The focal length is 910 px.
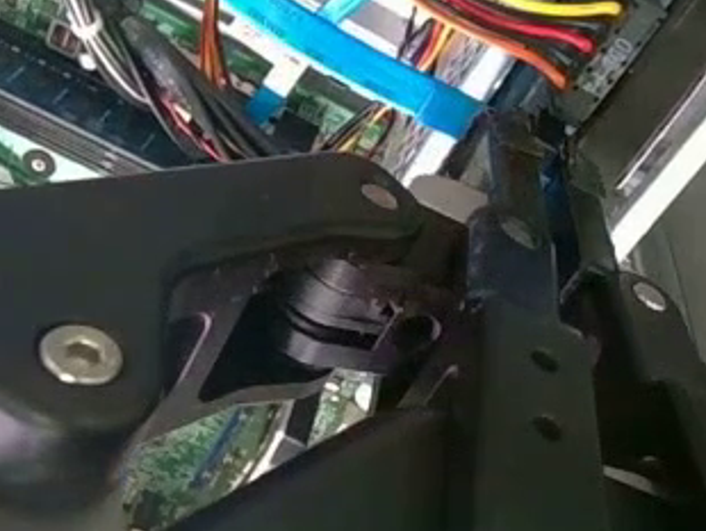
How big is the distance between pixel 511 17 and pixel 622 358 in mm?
63

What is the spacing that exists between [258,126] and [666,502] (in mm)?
197

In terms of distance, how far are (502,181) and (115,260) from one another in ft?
0.208

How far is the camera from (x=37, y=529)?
71mm

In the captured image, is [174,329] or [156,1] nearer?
[174,329]

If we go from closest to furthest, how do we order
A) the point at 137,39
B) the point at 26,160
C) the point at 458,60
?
1. the point at 458,60
2. the point at 137,39
3. the point at 26,160

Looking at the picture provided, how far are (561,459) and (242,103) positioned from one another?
0.676 feet

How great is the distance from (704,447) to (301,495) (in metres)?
0.042

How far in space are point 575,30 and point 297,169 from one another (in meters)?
0.062

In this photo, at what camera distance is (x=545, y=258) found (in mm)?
115

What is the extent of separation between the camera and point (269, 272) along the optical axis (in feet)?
0.324

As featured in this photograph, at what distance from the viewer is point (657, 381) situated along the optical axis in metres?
0.104

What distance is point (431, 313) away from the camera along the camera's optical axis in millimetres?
110

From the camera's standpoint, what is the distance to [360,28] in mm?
310

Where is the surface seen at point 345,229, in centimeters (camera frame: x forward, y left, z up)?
(10.3, 0.1, 0.4)

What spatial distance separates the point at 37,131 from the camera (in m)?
0.321

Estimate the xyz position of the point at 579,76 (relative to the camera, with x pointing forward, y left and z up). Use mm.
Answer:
(142, -37, 31)

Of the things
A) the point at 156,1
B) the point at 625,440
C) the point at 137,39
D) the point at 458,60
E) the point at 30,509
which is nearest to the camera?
the point at 30,509

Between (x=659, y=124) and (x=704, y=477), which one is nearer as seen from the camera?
(x=704, y=477)

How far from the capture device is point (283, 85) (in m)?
0.265

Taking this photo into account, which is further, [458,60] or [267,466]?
[267,466]

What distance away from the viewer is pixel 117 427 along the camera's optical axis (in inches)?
2.73

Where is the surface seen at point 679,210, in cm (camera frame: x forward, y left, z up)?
(28.9, -10.8, 1.8)
